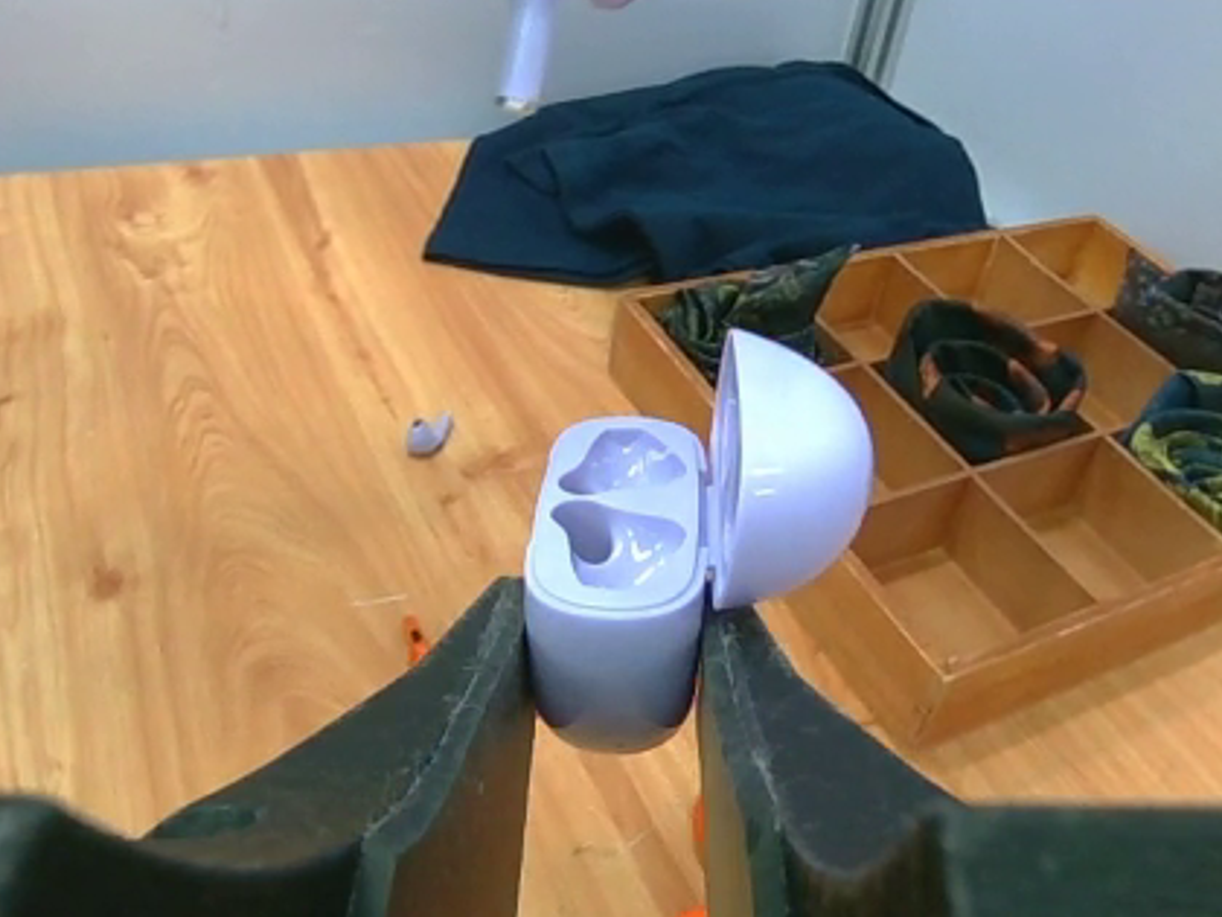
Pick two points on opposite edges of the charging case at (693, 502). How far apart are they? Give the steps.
True span: about 4.7 cm
Edges: (532, 672), (819, 370)
Span in pixels = sqrt((819 - 532)^2 + (672 - 370)^2) = 417 px
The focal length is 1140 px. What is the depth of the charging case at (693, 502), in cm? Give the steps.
Distance = focal length * true span / span in pixels = 1140 * 4.7 / 417 = 12.8 cm
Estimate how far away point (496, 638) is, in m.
0.121
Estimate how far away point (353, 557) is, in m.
0.470
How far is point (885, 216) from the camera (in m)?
0.731
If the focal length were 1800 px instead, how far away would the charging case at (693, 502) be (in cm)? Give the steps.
Distance = focal length * true span / span in pixels = 1800 * 4.7 / 417 = 20.3 cm
